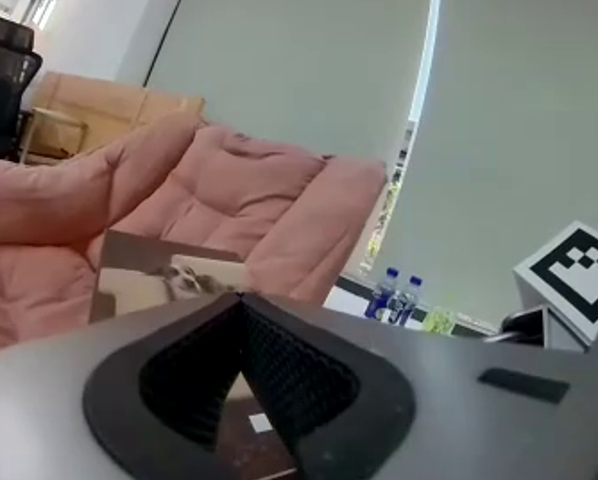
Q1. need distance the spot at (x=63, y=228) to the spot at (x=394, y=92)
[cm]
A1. It's about 123.6 cm.

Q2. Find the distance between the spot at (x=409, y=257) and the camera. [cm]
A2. The spot at (x=409, y=257) sits about 107.2 cm away.

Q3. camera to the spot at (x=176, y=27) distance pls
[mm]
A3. About 1301 mm from the camera.

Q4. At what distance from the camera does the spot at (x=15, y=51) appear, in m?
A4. Close to 0.735 m.

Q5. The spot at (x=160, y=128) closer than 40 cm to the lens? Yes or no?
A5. no

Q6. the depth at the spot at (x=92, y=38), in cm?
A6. 127.2 cm, roughly.

